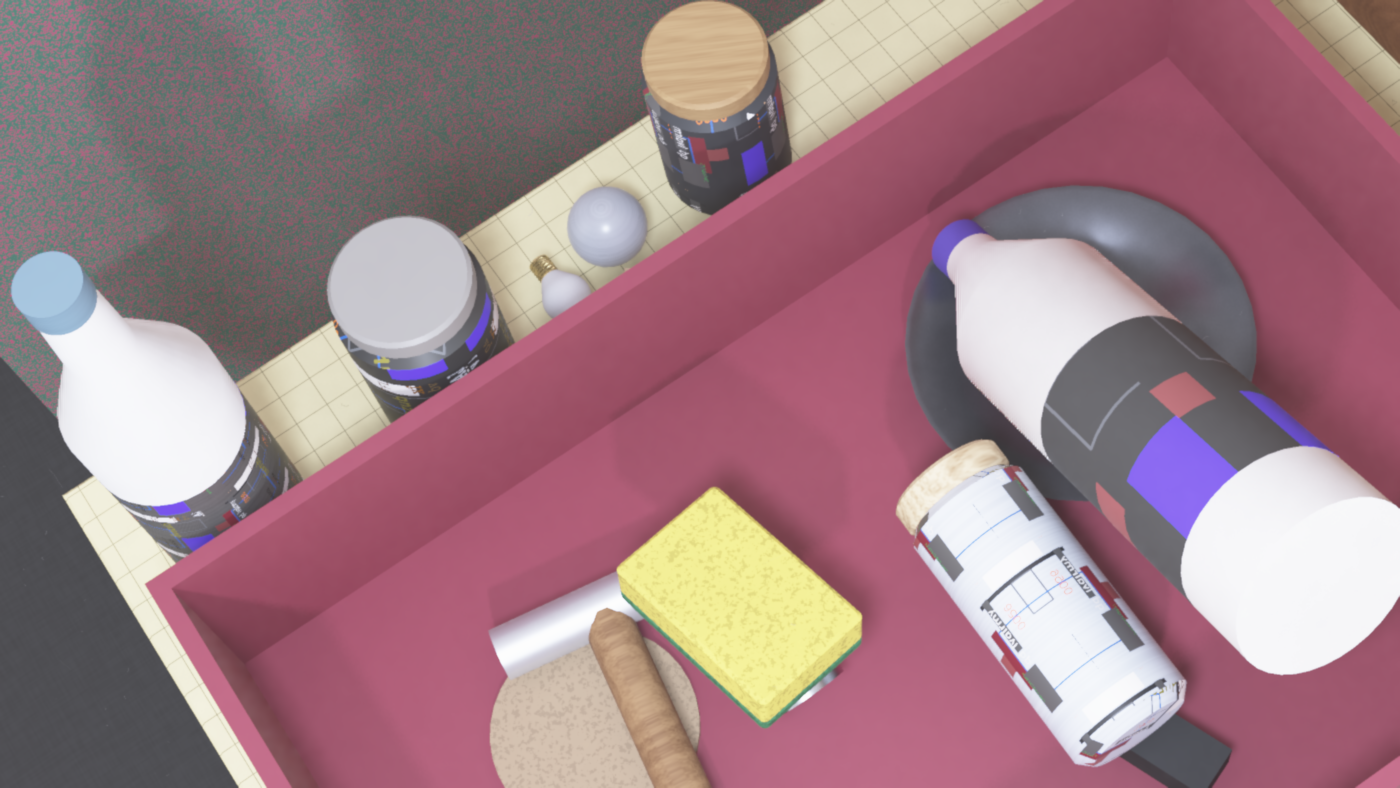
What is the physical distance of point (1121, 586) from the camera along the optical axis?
119.8 centimetres

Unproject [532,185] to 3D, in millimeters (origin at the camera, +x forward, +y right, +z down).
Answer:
(1767, -121, -150)

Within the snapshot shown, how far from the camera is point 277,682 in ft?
4.037

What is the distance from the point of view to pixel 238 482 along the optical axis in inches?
44.63

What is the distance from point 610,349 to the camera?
120.1 centimetres

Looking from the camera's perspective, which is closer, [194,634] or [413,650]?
[194,634]

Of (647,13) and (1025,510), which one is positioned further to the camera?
(647,13)

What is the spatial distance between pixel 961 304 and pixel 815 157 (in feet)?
0.328

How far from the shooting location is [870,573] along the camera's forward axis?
1216 millimetres

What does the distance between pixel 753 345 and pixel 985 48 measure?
198 mm

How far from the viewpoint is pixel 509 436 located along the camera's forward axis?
47.66 inches

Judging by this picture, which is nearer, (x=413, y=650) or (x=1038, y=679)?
(x=1038, y=679)

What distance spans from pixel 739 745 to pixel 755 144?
0.995 ft

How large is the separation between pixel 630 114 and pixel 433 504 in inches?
24.13

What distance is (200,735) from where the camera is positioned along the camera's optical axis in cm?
202.5

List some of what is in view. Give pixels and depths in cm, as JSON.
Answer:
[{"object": "jar", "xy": [1040, 603], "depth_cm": 110.9}]

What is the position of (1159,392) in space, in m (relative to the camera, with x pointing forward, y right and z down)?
(1.063, 0.200, -0.001)

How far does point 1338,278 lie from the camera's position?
49.21 inches
